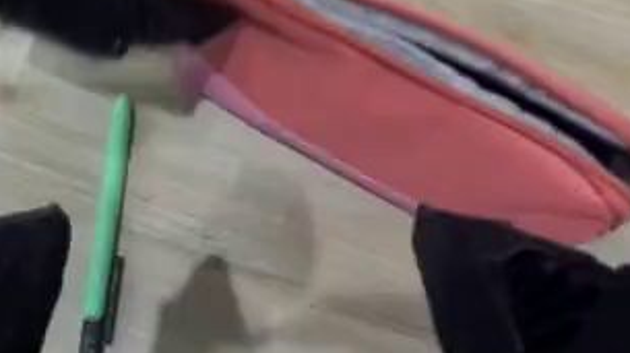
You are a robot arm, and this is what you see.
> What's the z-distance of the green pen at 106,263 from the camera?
About 373 mm.
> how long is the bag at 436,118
About 176 mm.
